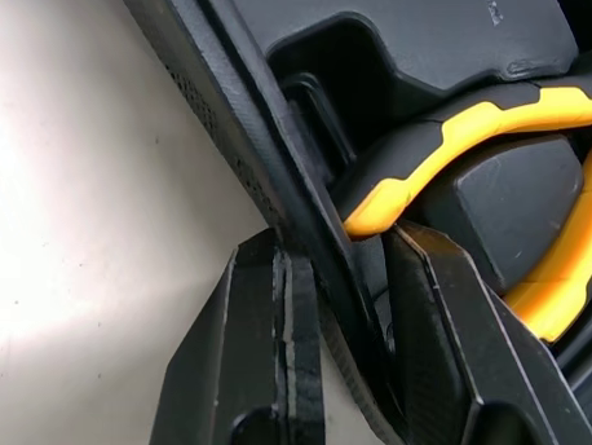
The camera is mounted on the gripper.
Work out how far pixel (x=463, y=146) is from the camera's viewpoint. (Unit: cm) Leave out the unit. -> 9.3
How far does pixel (x=385, y=117) lie from the point of view of this shot? (Unit: cm) Leave out the unit. -> 9.5
Estimate the true distance between pixel (x=79, y=163) and pixel (x=385, y=117). (Unit: cm) Leave out the unit. -> 5.6
Pixel (x=463, y=146) is how far from pixel (x=398, y=432)? (Unit: cm) Leave out the unit. -> 5.3
For the log: distance between pixel (x=476, y=164) and pixel (x=91, y=431)? (Unit: cm) Leave out the unit. -> 8.5
So how far away from us is pixel (x=398, y=432) in this picture? (Unit: cm) Leave out the unit. -> 8.9
From the camera, how far is pixel (x=144, y=358)? (Unit: cm) Leave out the unit. -> 9.3
Find the distance between pixel (x=91, y=431) and the camera. (Unit: cm) Leave out the unit. -> 8.8
